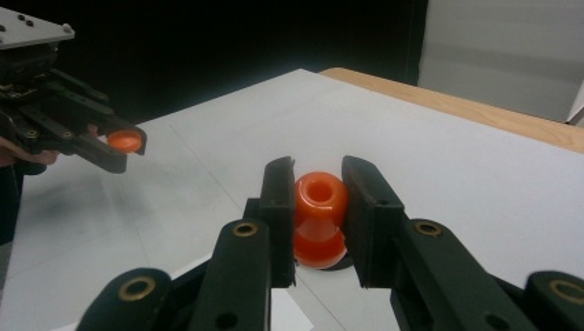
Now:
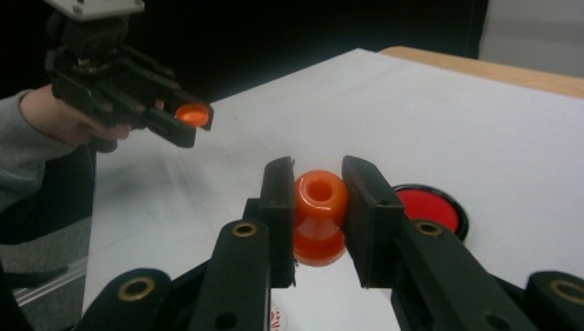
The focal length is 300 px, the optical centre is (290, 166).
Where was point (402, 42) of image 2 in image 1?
[344, 63]
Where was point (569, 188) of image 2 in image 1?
[455, 198]
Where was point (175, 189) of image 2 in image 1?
[109, 208]
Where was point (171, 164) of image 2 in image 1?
[107, 182]
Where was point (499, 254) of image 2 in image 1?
hidden
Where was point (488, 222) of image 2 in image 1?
hidden
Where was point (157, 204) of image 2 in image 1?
[89, 223]
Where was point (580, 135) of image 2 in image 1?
[469, 153]
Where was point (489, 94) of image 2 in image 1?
[407, 115]
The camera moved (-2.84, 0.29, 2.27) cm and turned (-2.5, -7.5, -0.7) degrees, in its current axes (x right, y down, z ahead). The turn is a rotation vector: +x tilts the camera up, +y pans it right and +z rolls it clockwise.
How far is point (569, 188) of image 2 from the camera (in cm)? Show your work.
Match in image 1: (455, 198)
Lens distortion: small
Corrected for the turn = (455, 198) rotated by (2.5, 7.5, 0.7) degrees = (509, 189)
Shift in x = 509 − 569 = -60 px
Pixels from centre = 509 − 290 = 219 px
Depth = (focal length × move right − pixels from centre × move ahead) / shift = (300 × (-2.84) − 219 × 2.27) / (-60) = (-852 − 497.13) / (-60) = -1349.13 / (-60) = 22.5 cm
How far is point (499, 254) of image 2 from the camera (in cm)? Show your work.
Match in image 1: hidden, so can't triangulate
Depth ≈ 19.1 cm
